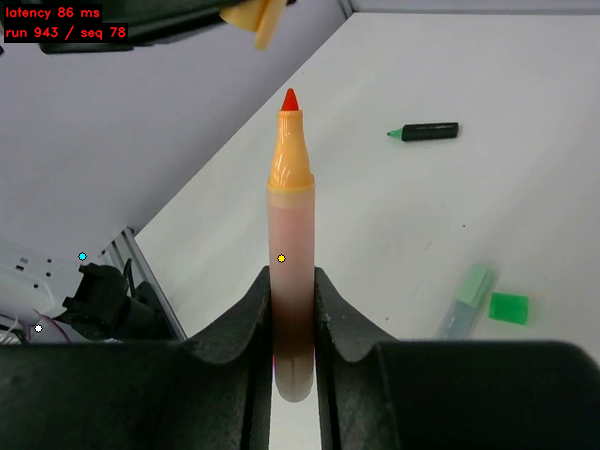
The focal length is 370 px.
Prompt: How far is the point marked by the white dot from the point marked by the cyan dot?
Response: 0.160 metres

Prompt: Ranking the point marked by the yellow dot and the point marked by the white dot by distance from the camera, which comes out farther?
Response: the point marked by the white dot

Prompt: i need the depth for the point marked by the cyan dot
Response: 0.783 metres

